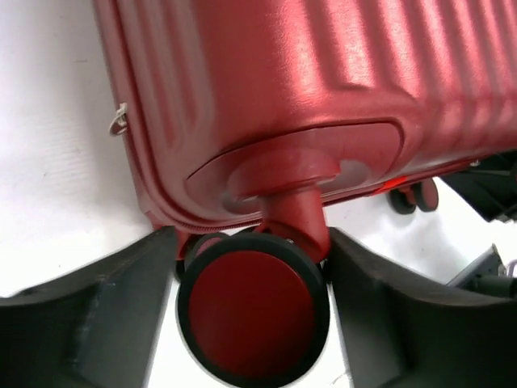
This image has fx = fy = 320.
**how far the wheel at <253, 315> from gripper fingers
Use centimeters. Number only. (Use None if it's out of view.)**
5

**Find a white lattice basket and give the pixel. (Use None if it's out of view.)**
None

